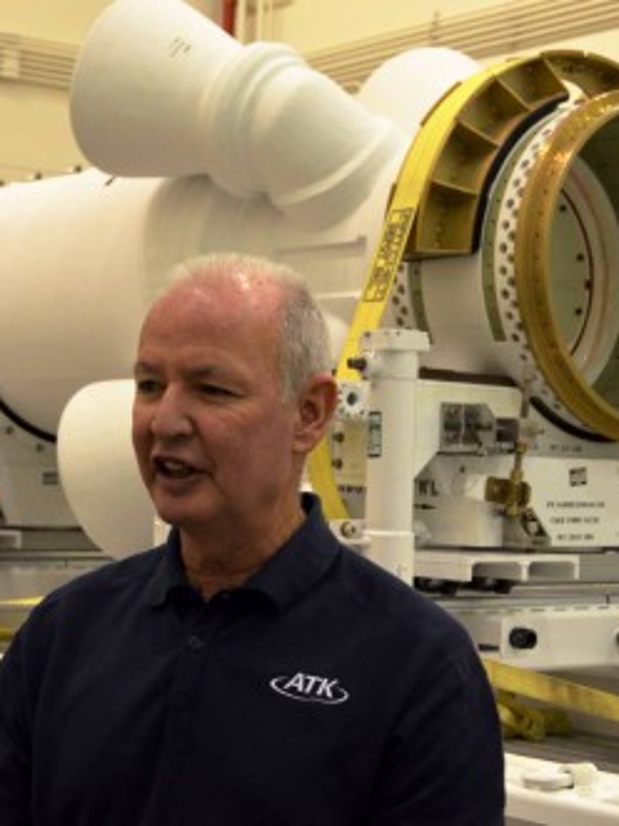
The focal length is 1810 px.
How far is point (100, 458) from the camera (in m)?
3.965
